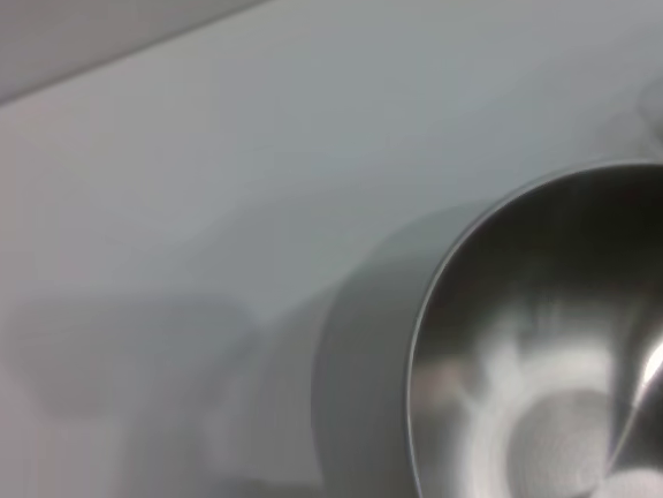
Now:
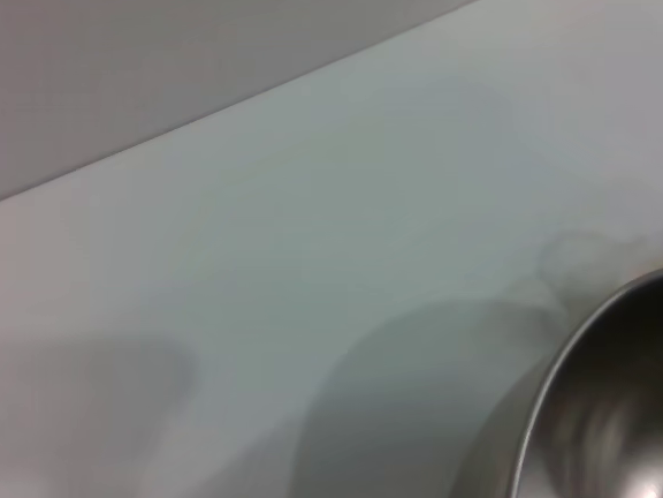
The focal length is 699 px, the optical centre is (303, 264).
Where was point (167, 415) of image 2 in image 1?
[311, 203]
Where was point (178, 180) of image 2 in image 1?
[313, 26]
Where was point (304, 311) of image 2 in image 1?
[421, 131]
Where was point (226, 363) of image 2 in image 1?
[357, 168]
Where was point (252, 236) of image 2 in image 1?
[376, 72]
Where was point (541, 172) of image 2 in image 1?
[635, 22]
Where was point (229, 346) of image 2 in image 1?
[359, 155]
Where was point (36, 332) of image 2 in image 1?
[207, 139]
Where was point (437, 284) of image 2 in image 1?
[538, 112]
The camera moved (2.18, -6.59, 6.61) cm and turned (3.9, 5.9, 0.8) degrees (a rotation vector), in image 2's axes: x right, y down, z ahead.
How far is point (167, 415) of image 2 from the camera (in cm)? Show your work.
Match in image 1: (311, 203)
Lens distortion: small
Without the rotation = (311, 203) rotated by (-3.9, -5.9, -0.8) degrees = (238, 251)
Shift in y = 251 - 415 = -164 px
Pixels from centre = 251 - 264 = -13 px
Depth = (focal length × move down - pixels from centre × move ahead) / shift = (699 × (-6.59) - (-13) × 6.61) / (-164) = (-4606.41 - (-85.93)) / (-164) = -4520.48 / (-164) = 27.6 cm
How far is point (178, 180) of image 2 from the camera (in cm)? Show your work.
Match in image 1: (313, 26)
Lens distortion: small
Without the rotation = (313, 26) rotated by (-3.9, -5.9, -0.8) degrees = (238, 78)
Shift in y = 78 - 180 = -102 px
Pixels from centre = 78 - 264 = -186 px
Depth = (focal length × move down - pixels from centre × move ahead) / shift = (699 × (-6.59) - (-186) × 6.61) / (-102) = (-4606.41 - (-1229.46)) / (-102) = -3376.95 / (-102) = 33.1 cm
